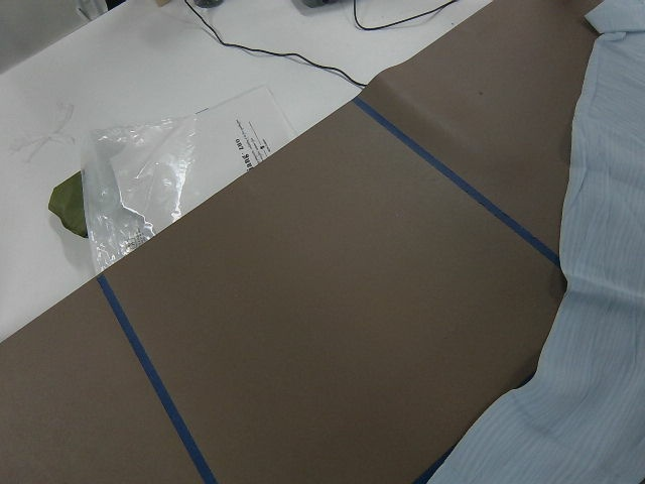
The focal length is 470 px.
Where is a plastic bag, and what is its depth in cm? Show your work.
Position in the image: (137, 165)
Edge pixels: (83, 200), (182, 189)
Size in the image = sqrt((182 - 83)^2 + (200 - 189)^2) = 100 px
Actual size ≈ 14.5 cm
Distance from the camera = focal length * actual size / size in the image = 470 * 14.5 / 100 = 68.2 cm
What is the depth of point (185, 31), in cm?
94.8
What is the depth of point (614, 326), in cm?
44.2
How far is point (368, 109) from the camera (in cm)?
62.7
